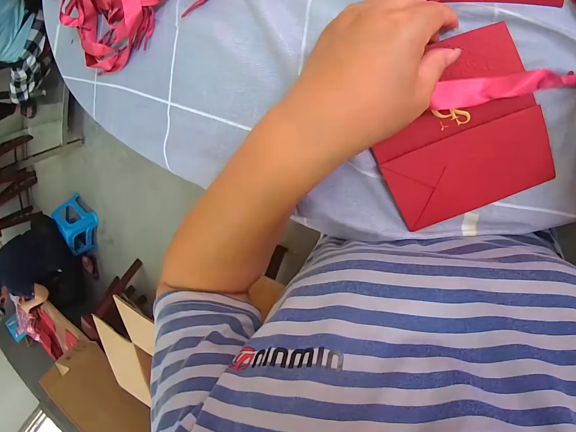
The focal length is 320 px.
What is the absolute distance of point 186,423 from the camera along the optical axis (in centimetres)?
15.0

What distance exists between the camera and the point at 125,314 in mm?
640

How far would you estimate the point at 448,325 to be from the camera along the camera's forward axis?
15.5cm

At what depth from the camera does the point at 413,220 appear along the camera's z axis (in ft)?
0.828

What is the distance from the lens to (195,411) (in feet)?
0.516

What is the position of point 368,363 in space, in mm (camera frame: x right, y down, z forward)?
(40, 80, 154)

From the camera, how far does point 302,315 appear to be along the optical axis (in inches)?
7.44

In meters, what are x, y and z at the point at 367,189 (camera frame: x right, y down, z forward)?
(0.067, -0.022, 0.263)

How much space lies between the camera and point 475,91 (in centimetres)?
18.6

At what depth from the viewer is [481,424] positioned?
100 millimetres

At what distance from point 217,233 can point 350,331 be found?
10.6cm

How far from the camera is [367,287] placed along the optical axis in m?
0.189

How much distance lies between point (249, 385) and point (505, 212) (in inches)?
9.30

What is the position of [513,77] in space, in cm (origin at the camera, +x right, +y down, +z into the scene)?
(15.9, -10.7, 17.4)

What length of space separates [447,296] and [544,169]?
0.474ft
